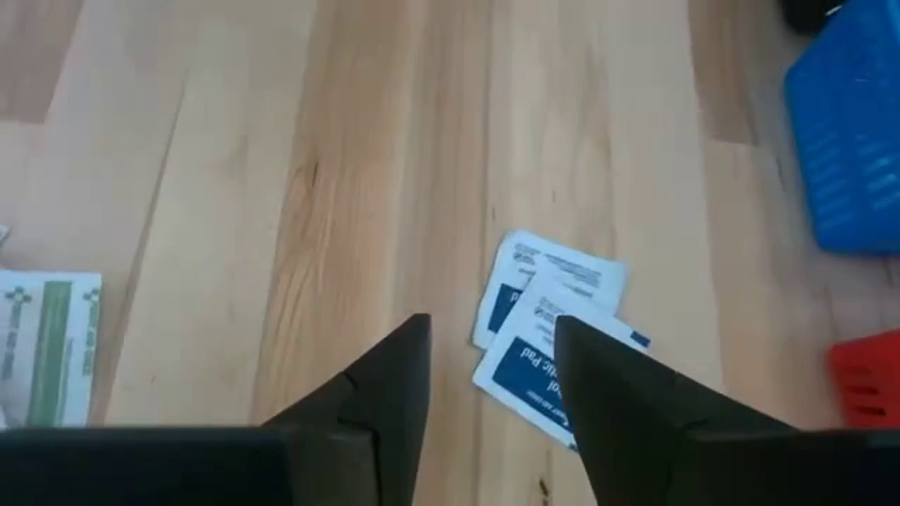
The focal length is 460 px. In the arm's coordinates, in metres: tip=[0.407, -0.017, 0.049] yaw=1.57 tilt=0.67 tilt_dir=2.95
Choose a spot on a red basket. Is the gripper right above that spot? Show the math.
Red basket: pixel (864, 360)
Where the gripper would land: (456, 352)
Offset right in the picture ≈ 0.154 m
Offset up in the picture ≈ -0.003 m
Picture right, in the arm's axes = (cos(yaw), sin(yaw)) = (cos(1.57), sin(1.57)) = (0.001, 1.000)
Picture up, in the arm's axes = (-sin(yaw), cos(yaw)) = (-1.000, 0.001)
Move = offset right × picture right + offset up × picture up = 0.154 × (0.001, 1.000) + (-0.003) × (-1.000, 0.001) = (0.003, 0.154) m
Target = tip + move = (0.407, -0.017) + (0.003, 0.154) = (0.410, 0.137) m
Distance to move = √(0.003² + 0.154²) = 0.154 m
Lined up (within 0.02 m)? 0.154 ≥ 0.02, so no
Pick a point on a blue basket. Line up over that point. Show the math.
Blue basket: pixel (841, 82)
Where the gripper would land: (456, 352)
Offset right in the picture ≈ 0.154 m
Offset up in the picture ≈ 0.107 m
Picture right, in the arm's axes = (cos(yaw), sin(yaw)) = (cos(1.57), sin(1.57)) = (0.001, 1.000)
Picture up, in the arm's axes = (-sin(yaw), cos(yaw)) = (-1.000, 0.001)
Move = offset right × picture right + offset up × picture up = 0.154 × (0.001, 1.000) + 0.107 × (-1.000, 0.001) = (-0.107, 0.154) m
Target = tip + move = (0.407, -0.017) + (-0.107, 0.154) = (0.300, 0.137) m
Distance to move = √((-0.107)² + 0.154²) = 0.188 m
Lined up before the move (within 0.02 m)? 0.188 ≥ 0.02, so no
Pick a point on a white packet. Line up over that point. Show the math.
White packet: pixel (595, 276)
Where the gripper would land: (456, 352)
Offset right in the picture ≈ 0.055 m
Offset up in the picture ≈ 0.030 m
Picture right, in the arm's axes = (cos(yaw), sin(yaw)) = (cos(1.57), sin(1.57)) = (0.001, 1.000)
Picture up, in the arm's axes = (-sin(yaw), cos(yaw)) = (-1.000, 0.001)
Move = offset right × picture right + offset up × picture up = 0.055 × (0.001, 1.000) + 0.030 × (-1.000, 0.001) = (-0.030, 0.055) m
Target = tip + move = (0.407, -0.017) + (-0.030, 0.055) = (0.377, 0.038) m
Distance to move = √((-0.030)² + 0.055²) = 0.063 m
Lined up before the move (within 0.02 m)? 0.063 ≥ 0.02, so no
